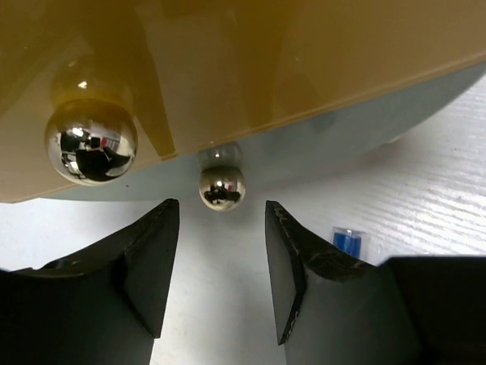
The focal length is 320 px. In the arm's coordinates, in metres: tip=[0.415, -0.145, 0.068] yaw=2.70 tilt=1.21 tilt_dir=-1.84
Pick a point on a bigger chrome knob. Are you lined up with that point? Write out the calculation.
Bigger chrome knob: pixel (90, 138)
Spot straight below the gripper: (220, 208)
Error right in the picture ≈ 0.004 m
Error up in the picture ≈ 0.003 m
Picture right, in the arm's axes = (cos(yaw), sin(yaw)) = (cos(2.70), sin(2.70)) = (-0.904, 0.427)
Picture up, in the arm's axes = (-sin(yaw), cos(yaw)) = (-0.427, -0.904)
Move = error right * picture right + error up * picture up = 0.004 * (-0.904, 0.427) + 0.003 * (-0.427, -0.904) = (-0.005, -0.001) m
Target = tip + move = (0.415, -0.145) + (-0.005, -0.001) = (0.410, -0.146) m
Distance to move = sqrt((-0.005)^2 + (-0.001)^2) = 0.005 m
Lined up (within 0.02 m)? 0.005 < 0.02, so yes
